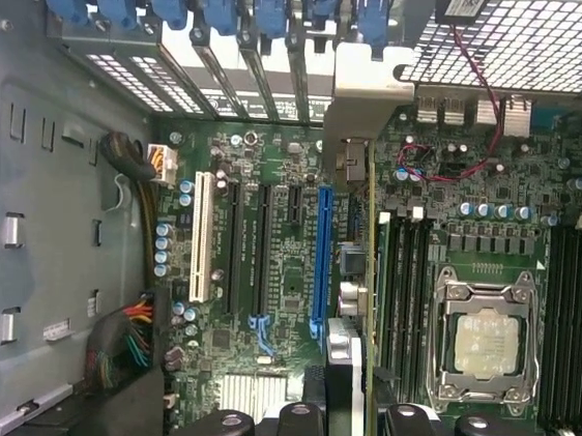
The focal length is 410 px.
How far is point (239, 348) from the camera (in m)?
0.28
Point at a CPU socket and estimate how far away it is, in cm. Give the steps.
Pixel: (484, 324)
Opposite edges: (480, 402), (485, 284)
Size in pixels = √((485 - 480)² + (402 - 284)²) = 118 px
Real size ≈ 8.2 cm
Depth = focal length · real size / size in pixels = 410 · 8.2 / 118 = 28.5 cm
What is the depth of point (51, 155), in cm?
18.1
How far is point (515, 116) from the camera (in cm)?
25.4
